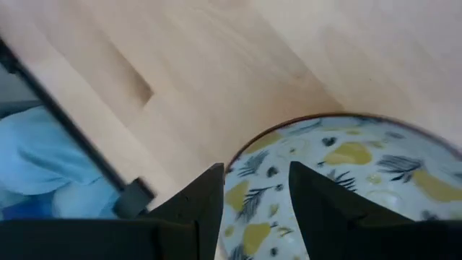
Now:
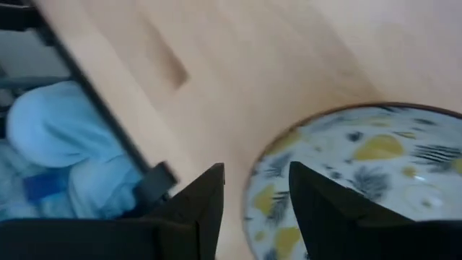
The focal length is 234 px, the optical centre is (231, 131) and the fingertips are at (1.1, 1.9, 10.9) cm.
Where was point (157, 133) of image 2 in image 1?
[130, 150]
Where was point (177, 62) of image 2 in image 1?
[141, 79]
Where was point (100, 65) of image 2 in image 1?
[67, 88]
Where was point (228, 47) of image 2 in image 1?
[186, 60]
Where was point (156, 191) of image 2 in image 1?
[135, 207]
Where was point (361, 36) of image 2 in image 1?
[306, 42]
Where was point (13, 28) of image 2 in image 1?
out of view
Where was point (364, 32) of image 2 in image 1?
[308, 38]
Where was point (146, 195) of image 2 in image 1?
[126, 212]
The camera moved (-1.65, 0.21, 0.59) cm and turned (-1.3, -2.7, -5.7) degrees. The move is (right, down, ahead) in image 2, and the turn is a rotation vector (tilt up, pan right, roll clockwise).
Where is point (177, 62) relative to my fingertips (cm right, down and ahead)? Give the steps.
Same point in image 1: (141, 79)
Lens distortion: small
Corrected for the turn = (141, 79) rotated by (1.3, 2.7, 5.7) degrees = (159, 66)
Shift in x = 159 - 177 = -18 px
Pixels from centre = 159 - 231 = -72 px
Depth = (focal length * move right - pixels from centre * move ahead) / shift = (234 * (-1.65) - (-72) * 0.59) / (-18) = (-386.1 - (-42.48)) / (-18) = -343.62 / (-18) = 19.1 cm
Right of the camera = (x - centre x) * depth / focal length = (177 - 231) * 19.1 / 234 = -4.4 cm
Down from the camera = (y - centre y) * depth / focal length = (62 - 131) * 19.1 / 234 = -5.6 cm
Offset = (right, down, depth) - fingertips = (-4.4, -5.6, 19.1) - (1.1, 1.9, 10.9) = (-5.5, -7.5, 8.2) cm
If I closed now, would that point be between the fingertips? no
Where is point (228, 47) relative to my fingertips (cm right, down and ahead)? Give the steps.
Same point in image 1: (186, 60)
Lens distortion: small
Corrected for the turn = (186, 60) rotated by (1.3, 2.7, 5.7) degrees = (205, 51)
Shift in x = 205 - 228 = -23 px
Pixels from centre = 205 - 231 = -26 px
Depth = (focal length * move right - pixels from centre * move ahead) / shift = (234 * (-1.65) - (-26) * 0.59) / (-23) = (-386.1 - (-15.34)) / (-23) = -370.76 / (-23) = 16.1 cm
Right of the camera = (x - centre x) * depth / focal length = (228 - 231) * 16.1 / 234 = -0.2 cm
Down from the camera = (y - centre y) * depth / focal length = (47 - 131) * 16.1 / 234 = -5.8 cm
Offset = (right, down, depth) - fingertips = (-0.2, -5.8, 16.1) - (1.1, 1.9, 10.9) = (-1.3, -7.7, 5.2) cm
If I closed now, would that point be between the fingertips? no
